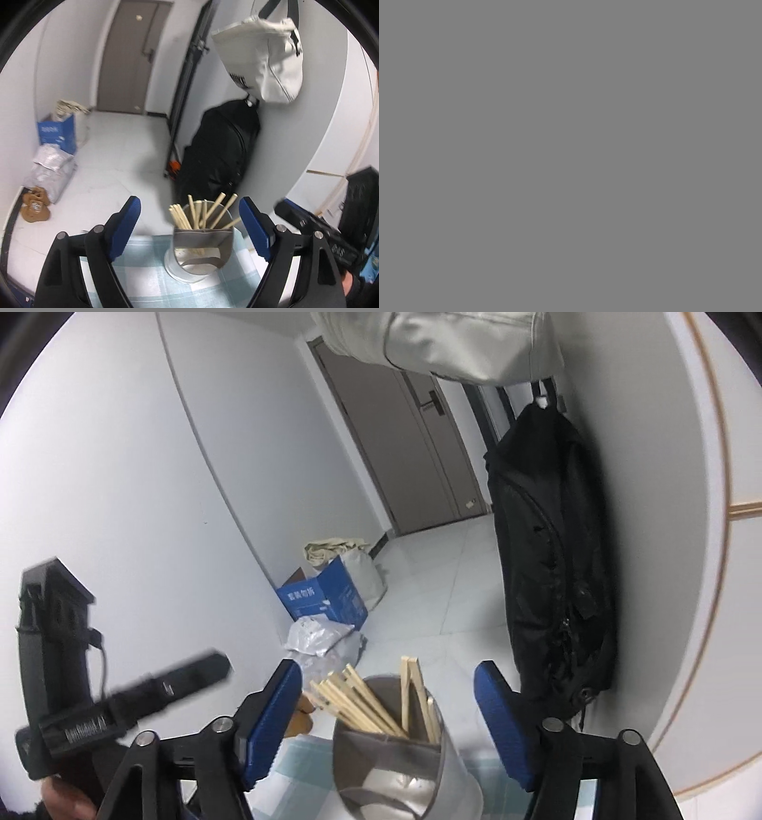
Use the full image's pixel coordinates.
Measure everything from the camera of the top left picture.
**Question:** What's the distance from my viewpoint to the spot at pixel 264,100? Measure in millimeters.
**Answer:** It's roughly 289 millimeters from the lens.

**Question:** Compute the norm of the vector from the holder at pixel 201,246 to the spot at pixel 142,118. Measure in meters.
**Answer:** Best guess: 2.140 meters.

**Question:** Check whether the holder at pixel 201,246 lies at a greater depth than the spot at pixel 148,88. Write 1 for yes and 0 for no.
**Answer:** 0

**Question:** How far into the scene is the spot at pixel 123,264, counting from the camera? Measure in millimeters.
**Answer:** Roughly 242 millimeters from the viewpoint.

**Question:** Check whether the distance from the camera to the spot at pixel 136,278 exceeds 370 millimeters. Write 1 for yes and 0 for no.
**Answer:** 0

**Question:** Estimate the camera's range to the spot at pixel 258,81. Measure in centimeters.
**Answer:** I'd say 25.8 centimeters.

